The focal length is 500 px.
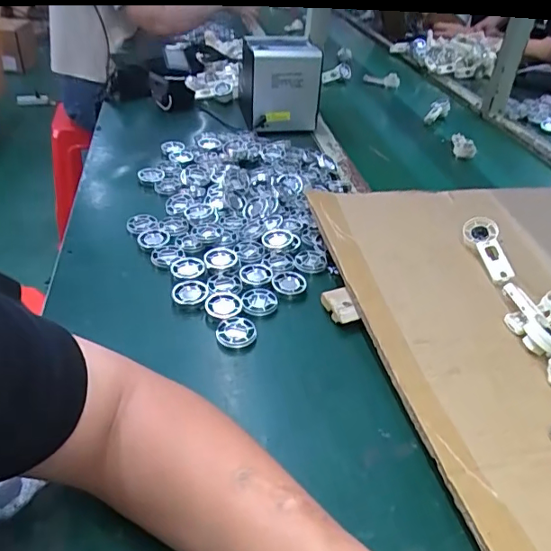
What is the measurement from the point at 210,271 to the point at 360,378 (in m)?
0.215

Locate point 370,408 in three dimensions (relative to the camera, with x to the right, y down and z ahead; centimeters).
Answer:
(8.4, 11.7, 44.3)

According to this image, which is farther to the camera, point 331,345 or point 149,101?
point 149,101

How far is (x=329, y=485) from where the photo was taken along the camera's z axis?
40.3cm

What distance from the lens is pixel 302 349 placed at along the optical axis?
0.499 m

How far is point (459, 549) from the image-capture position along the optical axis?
352 mm

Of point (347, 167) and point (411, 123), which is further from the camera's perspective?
point (411, 123)

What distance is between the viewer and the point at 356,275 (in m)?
0.561

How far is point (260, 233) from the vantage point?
642 mm

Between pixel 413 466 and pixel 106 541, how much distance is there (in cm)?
23.6

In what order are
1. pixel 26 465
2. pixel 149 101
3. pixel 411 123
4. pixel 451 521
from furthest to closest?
pixel 411 123 > pixel 149 101 > pixel 451 521 > pixel 26 465

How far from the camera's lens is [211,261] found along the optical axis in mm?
588

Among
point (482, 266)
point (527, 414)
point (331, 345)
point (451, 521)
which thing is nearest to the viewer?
point (451, 521)

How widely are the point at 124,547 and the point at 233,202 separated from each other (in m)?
0.464

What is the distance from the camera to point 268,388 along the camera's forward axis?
1.521 feet

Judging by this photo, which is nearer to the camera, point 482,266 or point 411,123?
point 482,266

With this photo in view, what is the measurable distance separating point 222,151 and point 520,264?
19.46 inches

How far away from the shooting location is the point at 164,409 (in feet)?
1.069

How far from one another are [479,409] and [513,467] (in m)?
0.056

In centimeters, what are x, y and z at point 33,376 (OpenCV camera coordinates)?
(-13.6, 5.7, 28.2)

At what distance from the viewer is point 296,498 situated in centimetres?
27.6

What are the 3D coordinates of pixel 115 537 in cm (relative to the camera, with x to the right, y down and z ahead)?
(-11.0, 18.0, 34.5)

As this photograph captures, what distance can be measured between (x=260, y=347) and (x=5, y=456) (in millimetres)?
271
